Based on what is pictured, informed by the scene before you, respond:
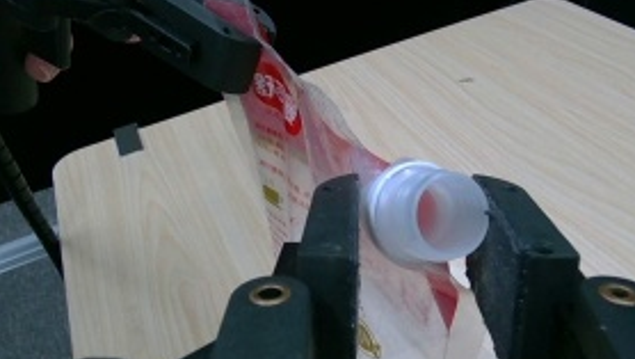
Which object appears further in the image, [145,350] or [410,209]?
[145,350]

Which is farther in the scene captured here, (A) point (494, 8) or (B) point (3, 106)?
(A) point (494, 8)

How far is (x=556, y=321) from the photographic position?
2.83 inches

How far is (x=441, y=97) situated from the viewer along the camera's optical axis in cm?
46.2

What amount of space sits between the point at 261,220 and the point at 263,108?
0.674 feet

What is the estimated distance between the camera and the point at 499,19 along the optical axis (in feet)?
1.859

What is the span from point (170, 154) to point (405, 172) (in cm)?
37.8

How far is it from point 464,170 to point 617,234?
4.68 inches

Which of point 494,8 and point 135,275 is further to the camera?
point 494,8

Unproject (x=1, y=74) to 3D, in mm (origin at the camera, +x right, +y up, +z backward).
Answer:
(-135, 45, -228)

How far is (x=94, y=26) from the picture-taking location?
0.551 feet

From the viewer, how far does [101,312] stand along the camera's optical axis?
0.333m

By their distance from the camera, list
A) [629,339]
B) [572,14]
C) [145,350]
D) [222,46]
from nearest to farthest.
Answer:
[629,339], [222,46], [145,350], [572,14]

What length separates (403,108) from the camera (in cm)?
45.6

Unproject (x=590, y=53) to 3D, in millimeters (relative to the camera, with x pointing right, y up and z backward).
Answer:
(282, 130, -486)

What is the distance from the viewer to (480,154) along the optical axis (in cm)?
39.4

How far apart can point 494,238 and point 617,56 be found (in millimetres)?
498

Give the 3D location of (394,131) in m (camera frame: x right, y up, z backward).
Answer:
(0.068, 0.042, -0.432)

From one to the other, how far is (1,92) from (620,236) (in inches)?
14.13

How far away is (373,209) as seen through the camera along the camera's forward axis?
0.098 meters

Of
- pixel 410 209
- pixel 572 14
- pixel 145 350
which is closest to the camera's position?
pixel 410 209

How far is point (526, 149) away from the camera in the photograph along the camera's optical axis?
0.389 meters

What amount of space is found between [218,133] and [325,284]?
1.334ft
